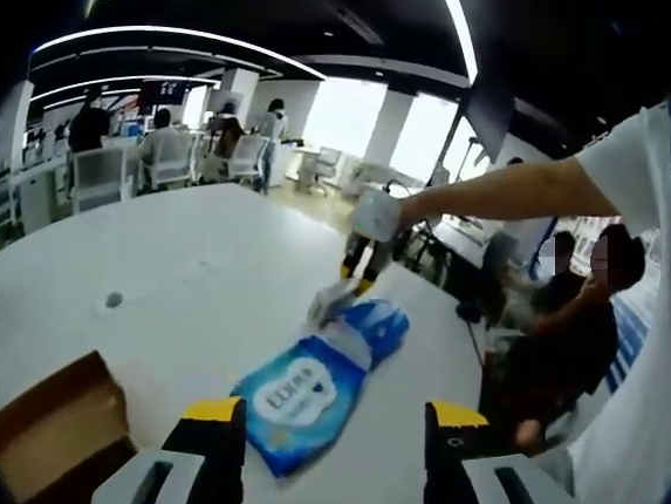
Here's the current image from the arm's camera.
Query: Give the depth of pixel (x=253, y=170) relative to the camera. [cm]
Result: Close to 288.6cm.
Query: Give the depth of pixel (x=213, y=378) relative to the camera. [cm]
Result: Close to 26.6cm.
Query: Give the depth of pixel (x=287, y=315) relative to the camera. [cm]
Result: Close to 41.8cm.
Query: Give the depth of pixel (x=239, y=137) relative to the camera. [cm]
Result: Close to 251.2cm.
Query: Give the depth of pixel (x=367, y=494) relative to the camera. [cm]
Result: Close to 17.4cm.
